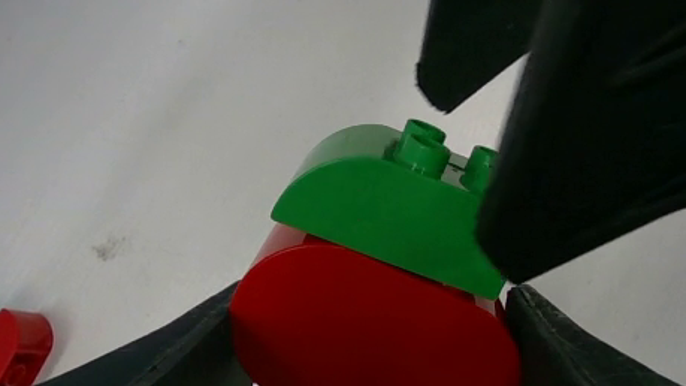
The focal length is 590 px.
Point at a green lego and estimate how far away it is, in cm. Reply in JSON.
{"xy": [383, 192], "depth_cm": 10.9}
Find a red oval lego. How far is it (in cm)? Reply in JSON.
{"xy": [396, 355], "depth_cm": 12.0}
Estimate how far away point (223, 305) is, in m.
0.123
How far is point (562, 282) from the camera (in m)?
0.338
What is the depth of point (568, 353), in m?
0.097
